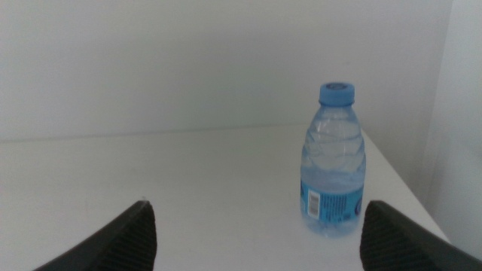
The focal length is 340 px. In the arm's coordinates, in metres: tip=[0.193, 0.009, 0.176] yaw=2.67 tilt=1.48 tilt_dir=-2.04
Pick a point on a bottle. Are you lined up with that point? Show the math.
Bottle: at (334, 160)
Going straight down, the gripper lands: below the image
Gap right in the image ≈ 0.081 m
Gap up in the image ≈ 0.198 m
Image right, in the arm's axes = (cos(yaw), sin(yaw)) = (cos(2.67), sin(2.67)) = (-0.891, 0.454)
Image up, in the arm's axes = (-sin(yaw), cos(yaw)) = (-0.454, -0.891)
Move = gap right × image right + gap up × image up = 0.081 × (-0.891, 0.454) + 0.198 × (-0.454, -0.891) = (-0.162, -0.140) m
Goal = tip + move = (0.193, 0.009) + (-0.162, -0.140) = (0.031, -0.131) m
Distance to move = √((-0.162)² + (-0.140)²) = 0.214 m
Lined up (within 0.02 m)? 0.214 ≥ 0.02, so no
